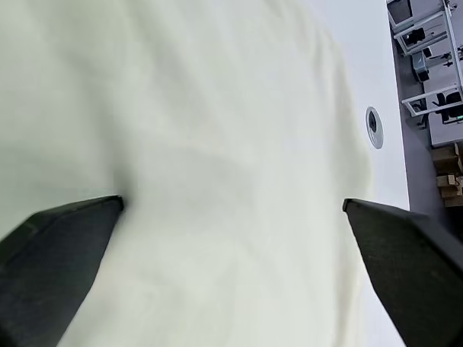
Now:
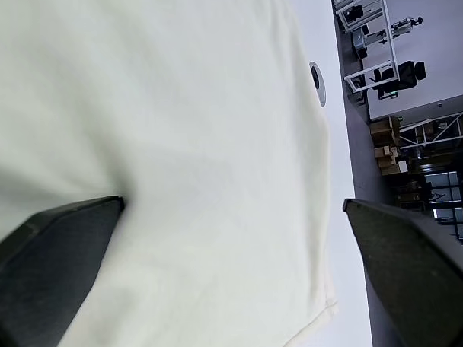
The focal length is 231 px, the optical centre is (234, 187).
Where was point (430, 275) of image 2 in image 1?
on the gripper
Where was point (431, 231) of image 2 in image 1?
on the gripper
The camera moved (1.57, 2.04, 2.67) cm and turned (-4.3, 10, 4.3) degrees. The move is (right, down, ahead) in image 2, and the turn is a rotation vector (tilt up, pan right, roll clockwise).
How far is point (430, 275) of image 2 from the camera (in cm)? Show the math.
In image 1: it moves with the camera, so can't triangulate
Depth by eye ≈ 5.6 cm
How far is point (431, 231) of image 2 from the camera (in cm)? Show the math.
In image 1: it moves with the camera, so can't triangulate
Depth by eye ≈ 5.8 cm
